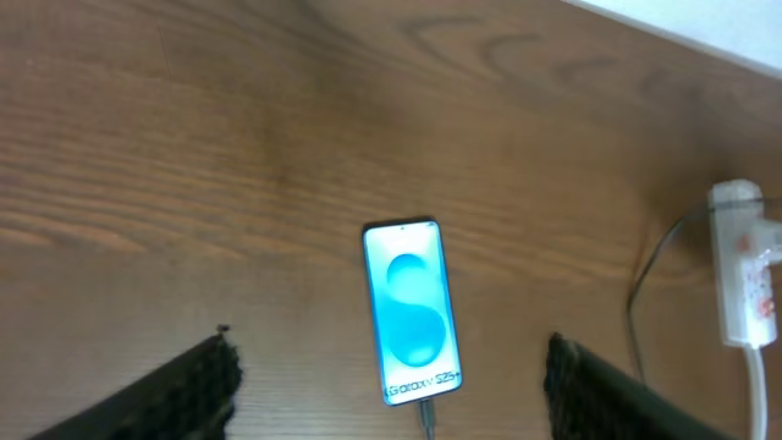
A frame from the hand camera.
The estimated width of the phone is 7 centimeters.
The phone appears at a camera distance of 36 centimeters.
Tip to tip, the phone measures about 16 centimeters.
